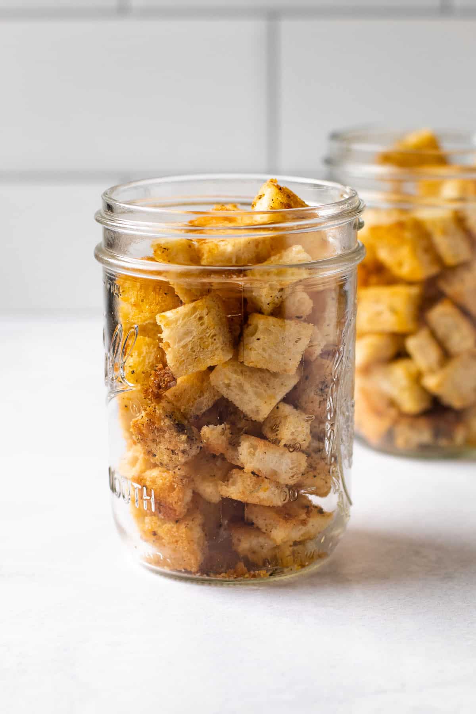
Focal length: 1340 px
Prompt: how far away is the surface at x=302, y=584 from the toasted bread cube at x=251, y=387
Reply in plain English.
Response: The vector from the toasted bread cube at x=251, y=387 to the surface at x=302, y=584 has a length of 2.9 inches.

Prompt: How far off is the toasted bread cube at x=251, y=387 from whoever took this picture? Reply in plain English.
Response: The distance from the camera to the toasted bread cube at x=251, y=387 is 16.3 inches.

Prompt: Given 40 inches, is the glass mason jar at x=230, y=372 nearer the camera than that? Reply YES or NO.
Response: YES

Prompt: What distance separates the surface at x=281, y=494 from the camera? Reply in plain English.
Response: The distance between the lens and the surface at x=281, y=494 is 16.7 inches.

